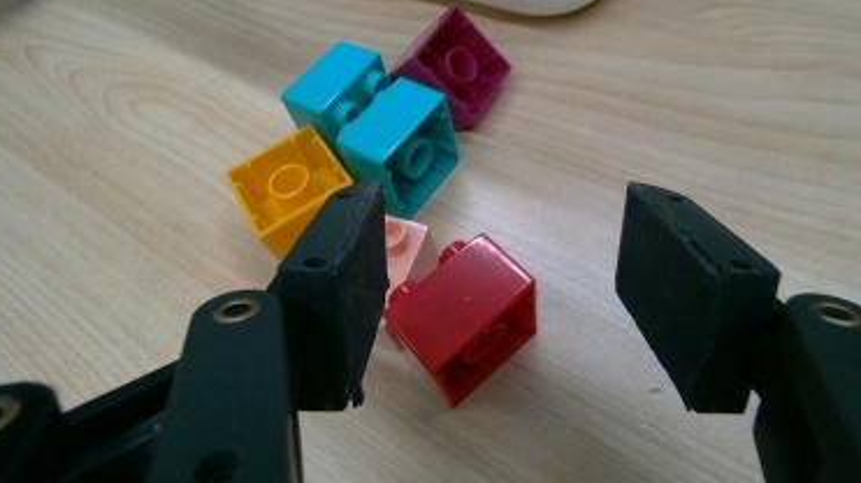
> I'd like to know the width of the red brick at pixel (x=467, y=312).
3.2 cm or so.
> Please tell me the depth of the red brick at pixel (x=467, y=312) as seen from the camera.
It's roughly 11.5 cm from the lens.
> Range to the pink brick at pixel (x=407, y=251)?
13.9 cm, roughly.
